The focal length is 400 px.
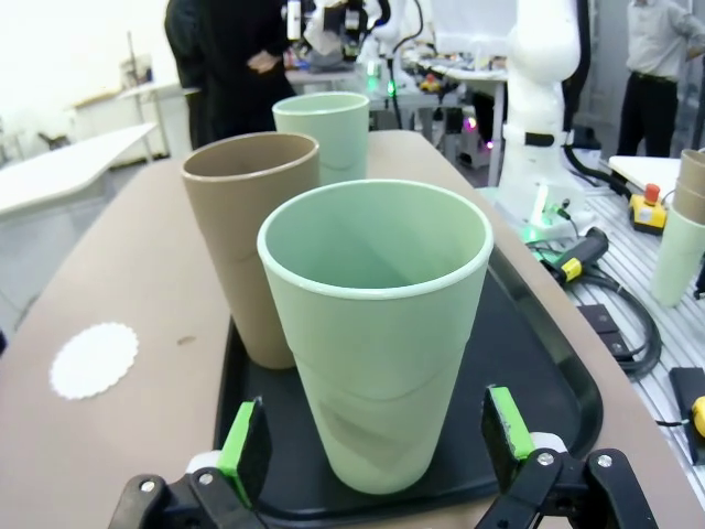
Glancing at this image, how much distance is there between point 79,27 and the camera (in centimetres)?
312.0

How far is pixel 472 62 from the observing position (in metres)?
1.964

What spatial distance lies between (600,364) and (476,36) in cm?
215.0

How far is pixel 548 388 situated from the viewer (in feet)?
0.856

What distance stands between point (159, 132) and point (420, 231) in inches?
151.91

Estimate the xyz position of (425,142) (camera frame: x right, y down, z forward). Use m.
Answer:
(0.146, -0.247, 0.739)

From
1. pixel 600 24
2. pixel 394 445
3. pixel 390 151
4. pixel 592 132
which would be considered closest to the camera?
pixel 394 445

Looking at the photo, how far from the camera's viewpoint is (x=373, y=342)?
4.83 inches

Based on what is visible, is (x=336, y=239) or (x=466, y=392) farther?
(x=466, y=392)

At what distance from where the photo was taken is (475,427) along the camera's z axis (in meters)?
0.243

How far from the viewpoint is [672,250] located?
1.558ft

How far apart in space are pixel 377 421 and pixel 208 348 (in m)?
0.214

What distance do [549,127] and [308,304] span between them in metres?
0.680

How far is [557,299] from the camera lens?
0.343 meters

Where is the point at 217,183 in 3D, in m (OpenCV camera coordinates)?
(-0.069, -0.046, 0.199)

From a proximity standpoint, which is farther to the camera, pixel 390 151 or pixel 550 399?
pixel 390 151

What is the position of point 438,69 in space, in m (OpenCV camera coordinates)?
(0.496, -1.117, 2.008)

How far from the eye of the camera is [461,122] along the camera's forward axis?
6.935 ft

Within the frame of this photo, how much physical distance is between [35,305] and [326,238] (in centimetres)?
43.1

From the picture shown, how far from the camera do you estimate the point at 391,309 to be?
0.114m

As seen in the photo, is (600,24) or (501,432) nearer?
(501,432)

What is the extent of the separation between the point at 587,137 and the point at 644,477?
222.6 centimetres

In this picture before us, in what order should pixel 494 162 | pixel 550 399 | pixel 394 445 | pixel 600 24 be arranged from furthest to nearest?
pixel 600 24, pixel 494 162, pixel 550 399, pixel 394 445
